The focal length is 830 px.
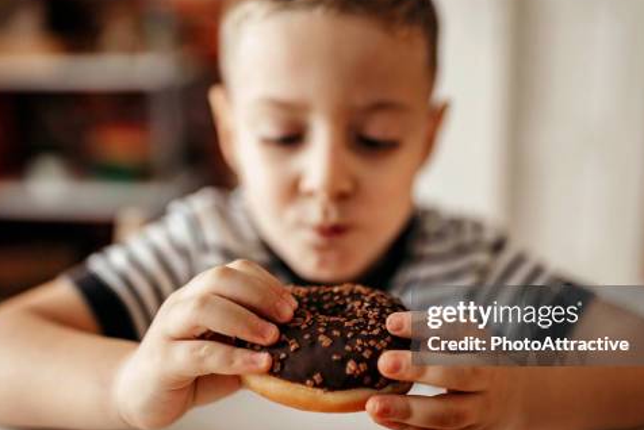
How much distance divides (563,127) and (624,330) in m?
1.57

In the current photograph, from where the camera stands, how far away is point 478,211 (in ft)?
5.89

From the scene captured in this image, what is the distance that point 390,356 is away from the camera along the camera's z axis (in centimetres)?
36

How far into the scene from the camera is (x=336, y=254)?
572 mm

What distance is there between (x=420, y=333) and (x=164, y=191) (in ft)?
5.04

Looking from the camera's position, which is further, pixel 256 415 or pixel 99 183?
pixel 99 183

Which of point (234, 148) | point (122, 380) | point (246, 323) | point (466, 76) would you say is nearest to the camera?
point (246, 323)

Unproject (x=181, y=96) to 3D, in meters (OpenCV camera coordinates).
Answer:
(-0.32, -0.27, 1.92)

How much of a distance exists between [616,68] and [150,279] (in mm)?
1512

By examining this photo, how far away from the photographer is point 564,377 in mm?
425

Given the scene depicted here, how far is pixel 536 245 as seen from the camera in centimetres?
191

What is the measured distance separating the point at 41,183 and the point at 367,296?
1.66 metres

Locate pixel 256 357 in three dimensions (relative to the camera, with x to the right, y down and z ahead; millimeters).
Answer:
(-29, 63, 364)

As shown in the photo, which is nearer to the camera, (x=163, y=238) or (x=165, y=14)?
(x=163, y=238)

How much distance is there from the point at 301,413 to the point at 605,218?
1580mm

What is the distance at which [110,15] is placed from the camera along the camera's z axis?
6.52ft

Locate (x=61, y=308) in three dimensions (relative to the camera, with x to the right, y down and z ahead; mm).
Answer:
(-189, 68, 604)

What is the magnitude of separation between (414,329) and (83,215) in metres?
1.66

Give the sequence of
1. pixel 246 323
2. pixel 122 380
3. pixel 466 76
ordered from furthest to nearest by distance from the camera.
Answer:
1. pixel 466 76
2. pixel 122 380
3. pixel 246 323

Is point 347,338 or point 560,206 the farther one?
point 560,206

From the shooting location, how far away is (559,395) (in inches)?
17.4

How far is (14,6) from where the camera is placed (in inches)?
75.2

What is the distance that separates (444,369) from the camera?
0.37m
